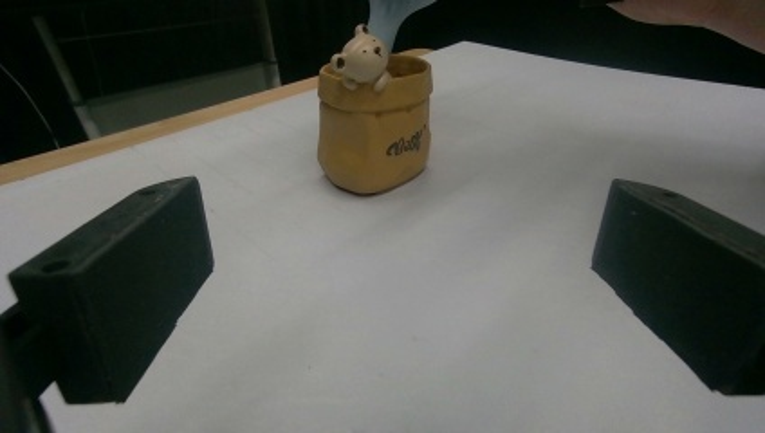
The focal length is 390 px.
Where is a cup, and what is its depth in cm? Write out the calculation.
Position in the image: (376, 127)
Opposite edges: (320, 124), (428, 124)
Apparent size = 428 - 320 = 108 px
True size: about 7.4 cm
Depth = focal length * true size / apparent size = 390 * 7.4 / 108 = 26.7 cm
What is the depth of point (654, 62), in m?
0.558
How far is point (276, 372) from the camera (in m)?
0.165
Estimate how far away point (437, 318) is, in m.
0.188
